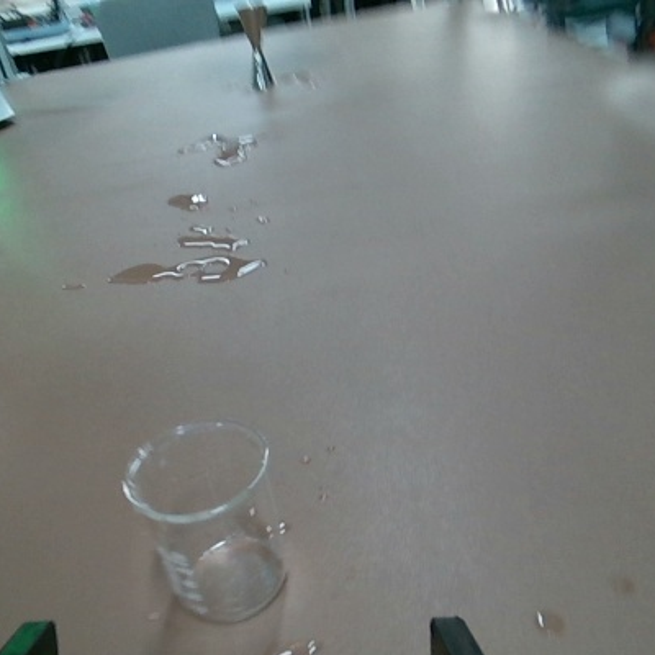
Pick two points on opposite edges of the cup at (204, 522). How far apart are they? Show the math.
Real size ≈ 5.3 cm
Edges: (153, 530), (275, 513)
Size in pixels = √((275 − 153)² + (530 − 513)²) = 123 px
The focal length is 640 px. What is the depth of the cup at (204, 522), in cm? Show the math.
Distance = focal length × real size / size in pixels = 640 × 5.3 / 123 = 27.6 cm
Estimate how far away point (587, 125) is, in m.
0.638
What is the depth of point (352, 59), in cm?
112.4
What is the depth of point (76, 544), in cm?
27.9
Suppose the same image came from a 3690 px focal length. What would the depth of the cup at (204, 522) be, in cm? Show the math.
Distance = focal length × real size / size in pixels = 3690 × 5.3 / 123 = 159.0 cm
